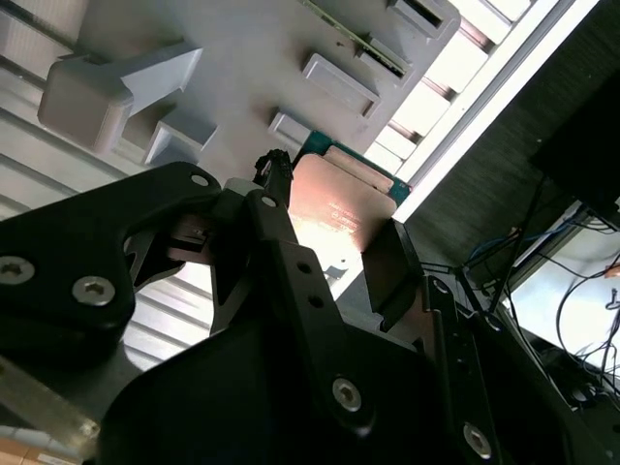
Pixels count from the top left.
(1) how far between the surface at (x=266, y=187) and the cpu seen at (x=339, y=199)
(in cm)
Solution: 3.1
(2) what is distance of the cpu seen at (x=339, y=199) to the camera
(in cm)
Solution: 14.8
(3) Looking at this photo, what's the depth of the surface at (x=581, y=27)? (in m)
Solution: 0.990
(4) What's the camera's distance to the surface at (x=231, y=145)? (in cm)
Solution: 30.2
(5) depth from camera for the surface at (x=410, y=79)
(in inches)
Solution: 10.8
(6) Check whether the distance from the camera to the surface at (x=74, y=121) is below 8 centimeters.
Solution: no
